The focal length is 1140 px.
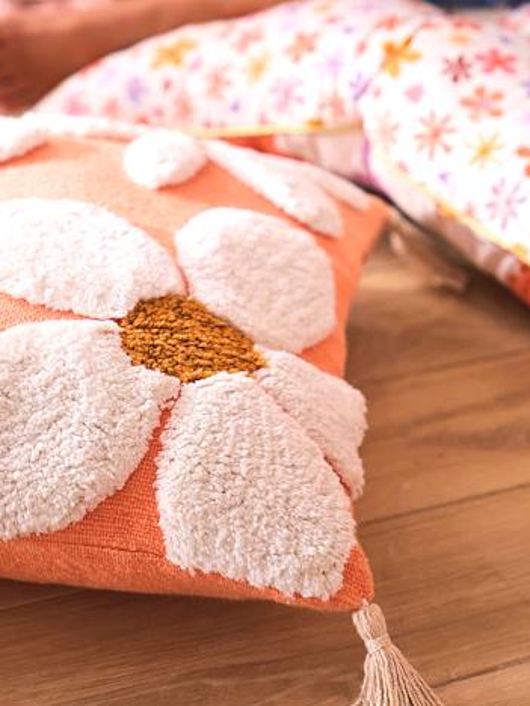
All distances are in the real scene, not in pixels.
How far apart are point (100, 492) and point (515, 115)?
0.50 meters

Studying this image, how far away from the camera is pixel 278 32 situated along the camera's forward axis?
42.6 inches

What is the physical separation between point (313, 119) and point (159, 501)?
0.50m

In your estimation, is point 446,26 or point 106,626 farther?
point 446,26

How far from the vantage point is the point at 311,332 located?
2.50ft

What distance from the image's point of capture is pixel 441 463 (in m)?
0.83

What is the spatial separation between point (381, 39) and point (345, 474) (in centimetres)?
49

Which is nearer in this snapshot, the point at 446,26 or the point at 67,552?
the point at 67,552

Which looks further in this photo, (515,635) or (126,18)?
(126,18)

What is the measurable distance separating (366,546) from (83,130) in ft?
1.25

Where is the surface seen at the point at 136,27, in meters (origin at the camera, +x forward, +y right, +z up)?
(1.21, -0.14, 0.35)

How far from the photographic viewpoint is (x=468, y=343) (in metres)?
0.96

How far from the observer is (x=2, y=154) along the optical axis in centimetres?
79

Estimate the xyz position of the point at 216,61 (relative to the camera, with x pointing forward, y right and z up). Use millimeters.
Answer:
(1085, -46, 281)

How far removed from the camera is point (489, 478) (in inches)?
32.2

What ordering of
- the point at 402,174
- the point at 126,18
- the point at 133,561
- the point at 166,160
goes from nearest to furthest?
the point at 133,561 → the point at 166,160 → the point at 402,174 → the point at 126,18

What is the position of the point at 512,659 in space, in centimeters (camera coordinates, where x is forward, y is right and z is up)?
(69, 15, -18)

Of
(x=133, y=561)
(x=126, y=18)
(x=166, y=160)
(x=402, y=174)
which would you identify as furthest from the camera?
(x=126, y=18)

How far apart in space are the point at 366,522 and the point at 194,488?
0.64 feet

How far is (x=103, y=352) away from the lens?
0.66 metres

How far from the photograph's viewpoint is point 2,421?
0.62 metres

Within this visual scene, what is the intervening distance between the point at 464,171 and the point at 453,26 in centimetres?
17

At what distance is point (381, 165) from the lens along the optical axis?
1.00 m
